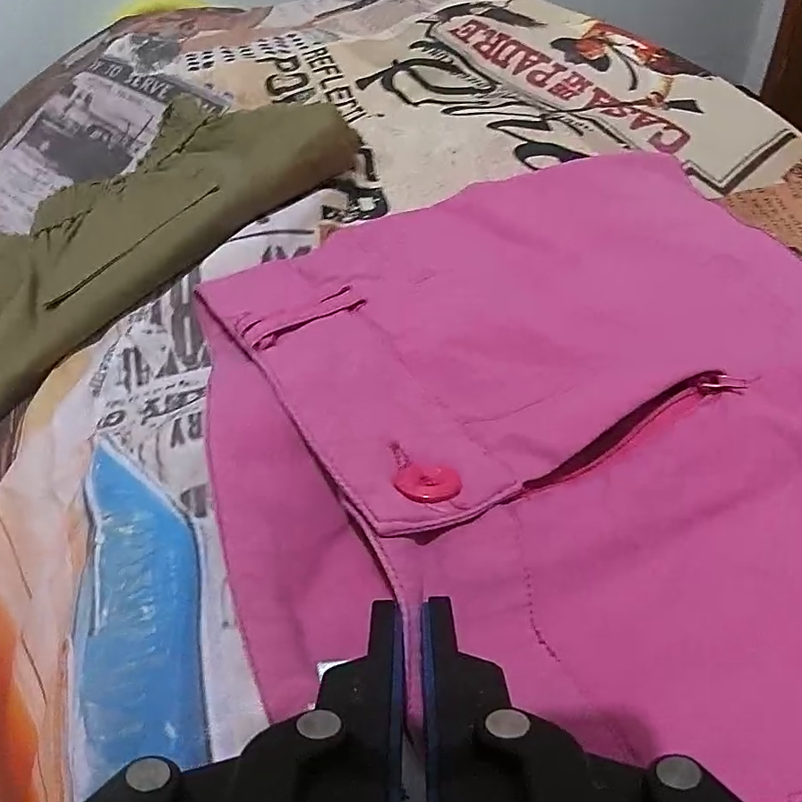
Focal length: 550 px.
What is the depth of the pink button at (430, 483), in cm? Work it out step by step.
Real size: about 1.8 cm
Endpoints: (392, 480), (460, 487)
Size in the image = sqrt((460 - 392)^2 + (487 - 480)^2) = 68 px
Depth = focal length * real size / size in the image = 550 * 1.8 / 68 = 14.6 cm
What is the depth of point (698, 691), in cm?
11.2
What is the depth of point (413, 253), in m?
0.238
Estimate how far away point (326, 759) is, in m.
0.072
